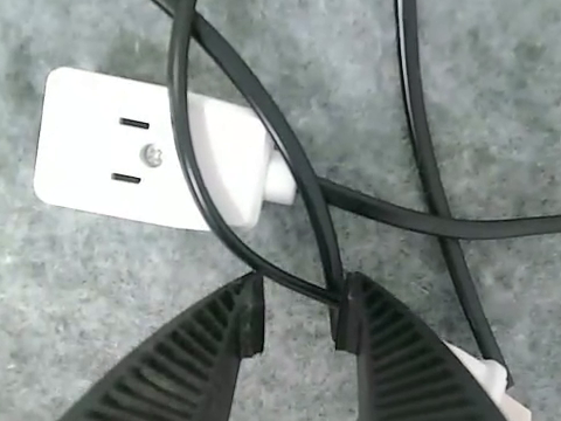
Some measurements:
* **the white outlet socket near (124,153) range from camera:** 4.6 in
* **point (383,220) range from camera:** 5.1 in
* **estimated depth of point (364,132):** 5.3 in
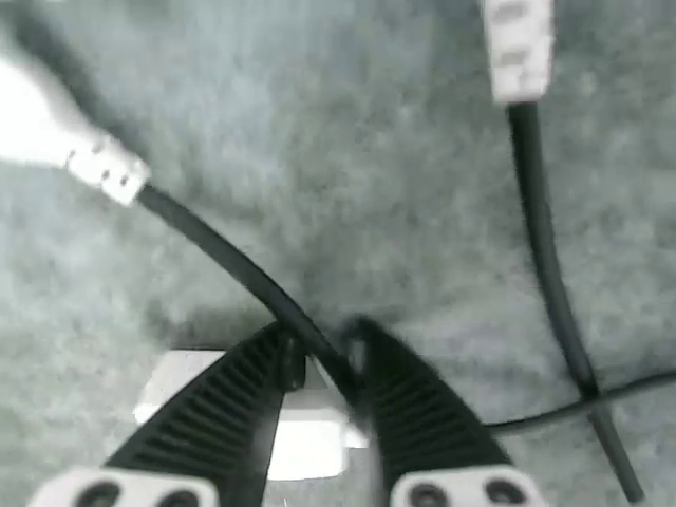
* **the white outlet socket block near (173,374) range from camera:** 4.5 in
* **the blurred white plug near (62,133) range from camera:** 3.6 in
* **estimated depth of point (413,41):** 3.6 in
